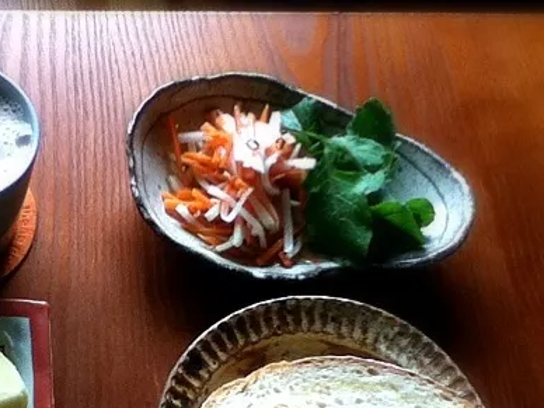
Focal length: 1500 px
the ceramic bowl at (282, 96) distance to camera: 77.0 centimeters
Euclidean pixel (243, 232)–the ceramic bowl at (282, 96): 8.6 centimeters
pixel (243, 232) depth estimate: 73.1 centimeters
